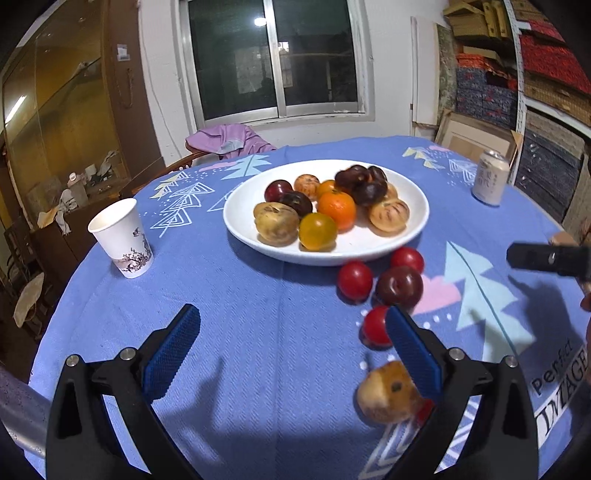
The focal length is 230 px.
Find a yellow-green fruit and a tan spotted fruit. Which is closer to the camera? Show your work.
Yellow-green fruit: pixel (317, 232), depth ≈ 21.1 cm
Tan spotted fruit: pixel (388, 393), depth ≈ 9.8 cm
Comparison: 9.8 < 21.1
Closer to the camera: tan spotted fruit
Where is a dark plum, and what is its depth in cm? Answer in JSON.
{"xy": [399, 285], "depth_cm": 15.5}
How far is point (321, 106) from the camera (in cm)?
127.8
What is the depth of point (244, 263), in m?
0.240
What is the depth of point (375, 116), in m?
1.235
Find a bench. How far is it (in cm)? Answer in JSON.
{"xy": [258, 369], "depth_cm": 14.7}
